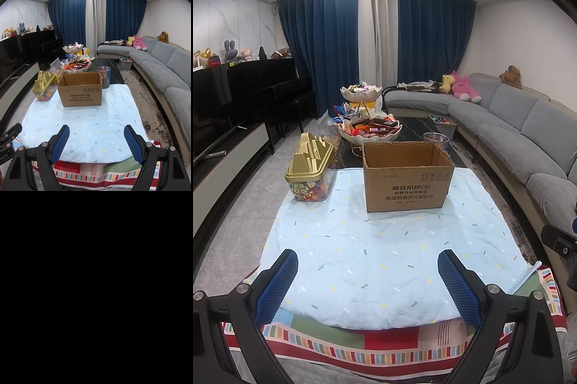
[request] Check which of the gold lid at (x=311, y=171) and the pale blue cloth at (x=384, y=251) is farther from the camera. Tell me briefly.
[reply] The gold lid.
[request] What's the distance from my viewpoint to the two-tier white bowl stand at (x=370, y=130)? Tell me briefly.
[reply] I'd estimate 27.9 inches.
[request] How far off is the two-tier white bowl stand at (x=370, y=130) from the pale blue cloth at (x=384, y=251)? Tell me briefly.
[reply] About 19.4 inches apart.
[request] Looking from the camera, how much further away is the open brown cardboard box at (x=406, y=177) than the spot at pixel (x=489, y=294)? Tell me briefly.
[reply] by 15.0 inches
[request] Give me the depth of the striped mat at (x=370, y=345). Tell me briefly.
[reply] The depth is 11.4 inches.
